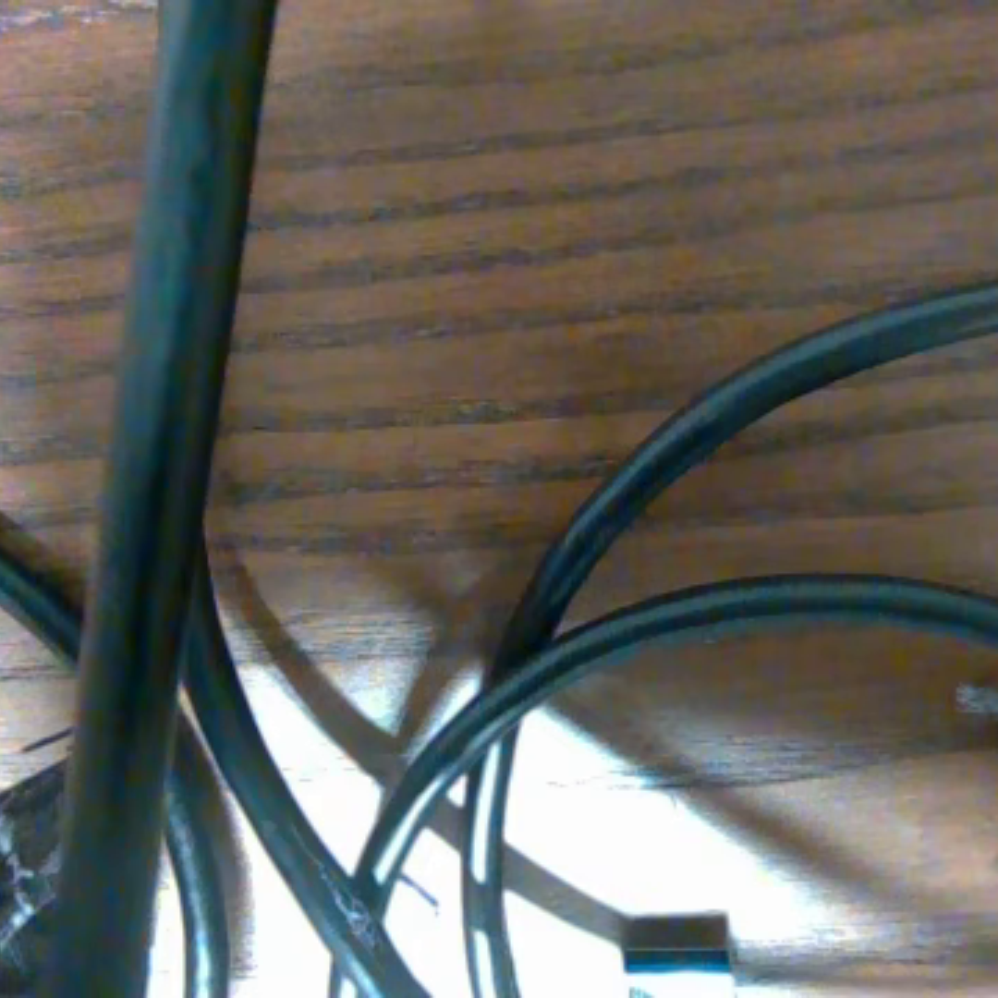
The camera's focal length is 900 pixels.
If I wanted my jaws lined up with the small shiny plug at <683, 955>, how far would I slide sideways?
right: 1.4 centimetres
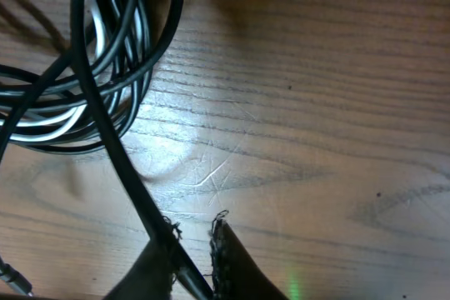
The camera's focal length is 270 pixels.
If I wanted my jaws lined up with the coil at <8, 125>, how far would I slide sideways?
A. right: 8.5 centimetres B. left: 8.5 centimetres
B.
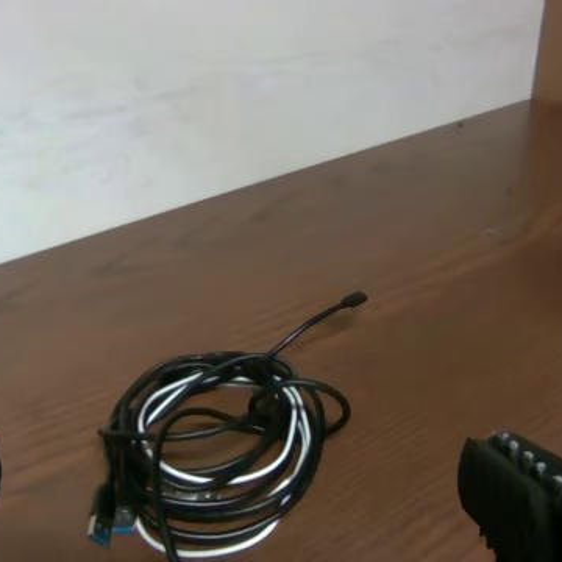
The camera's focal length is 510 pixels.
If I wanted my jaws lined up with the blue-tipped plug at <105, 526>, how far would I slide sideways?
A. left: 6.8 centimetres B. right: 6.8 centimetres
A.
